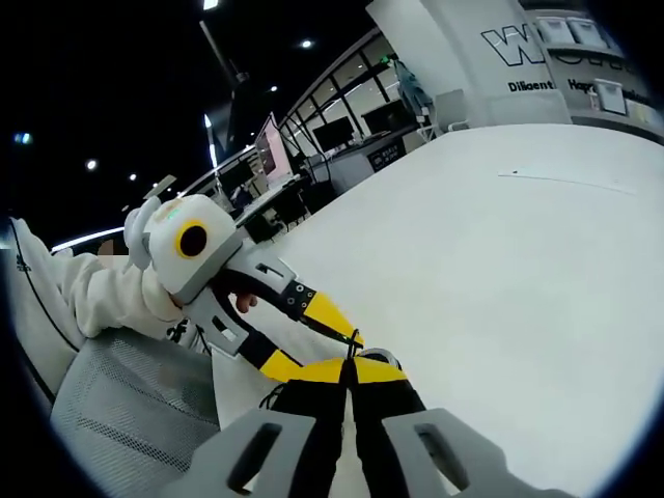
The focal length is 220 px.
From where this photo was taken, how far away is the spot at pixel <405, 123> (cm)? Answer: Close to 210.6 centimeters.
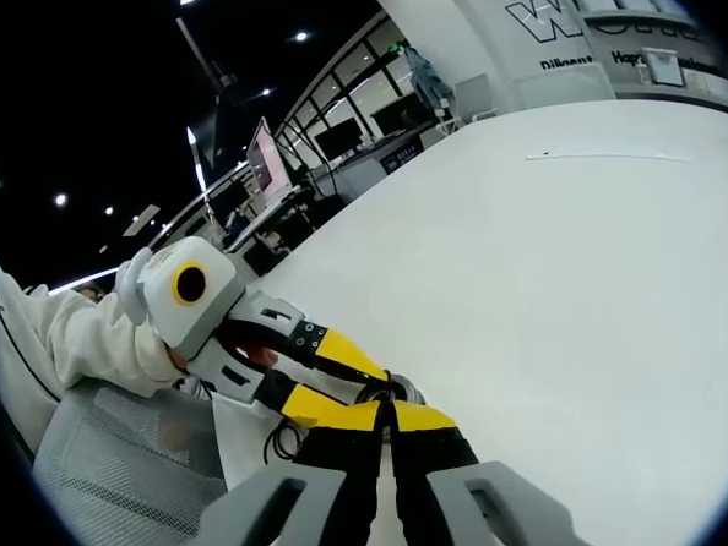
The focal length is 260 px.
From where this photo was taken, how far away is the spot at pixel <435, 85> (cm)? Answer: Close to 179.5 centimeters.
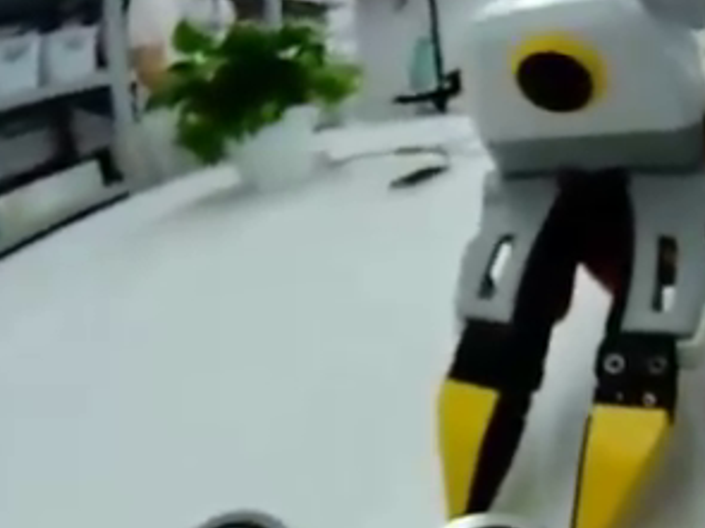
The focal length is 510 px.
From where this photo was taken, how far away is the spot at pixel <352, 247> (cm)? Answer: Close to 44.7 centimeters.
